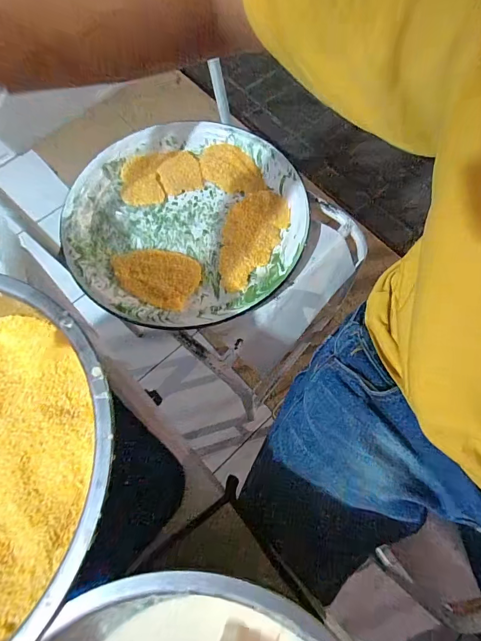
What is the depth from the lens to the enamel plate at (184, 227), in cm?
60.0
